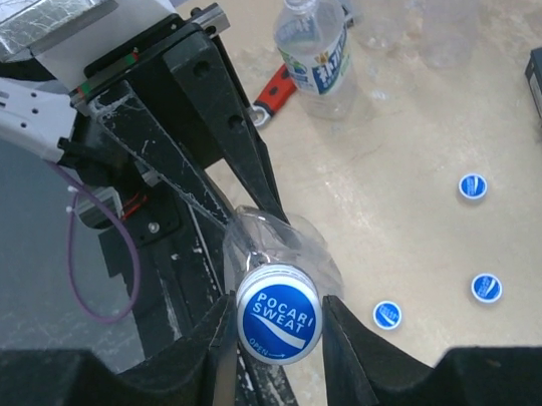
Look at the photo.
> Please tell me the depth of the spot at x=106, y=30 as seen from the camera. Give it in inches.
approximately 7.3 in
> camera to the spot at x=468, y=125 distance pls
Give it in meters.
approximately 0.501 m
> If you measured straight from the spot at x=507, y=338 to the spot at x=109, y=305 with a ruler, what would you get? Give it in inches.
approximately 18.2 in
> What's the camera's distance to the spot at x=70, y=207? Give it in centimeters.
approximately 62.5 cm
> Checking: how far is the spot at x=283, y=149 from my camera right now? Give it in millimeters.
approximately 565 mm
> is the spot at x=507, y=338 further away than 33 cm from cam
yes
